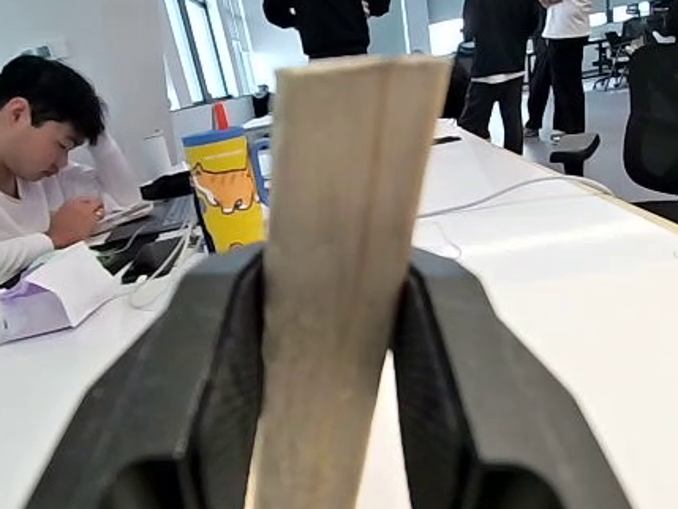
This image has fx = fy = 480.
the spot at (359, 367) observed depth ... 8.9 centimeters
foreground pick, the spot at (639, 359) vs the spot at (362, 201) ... the spot at (362, 201)
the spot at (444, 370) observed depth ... 6.4 centimeters
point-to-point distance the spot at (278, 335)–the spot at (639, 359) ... 34.2 centimeters
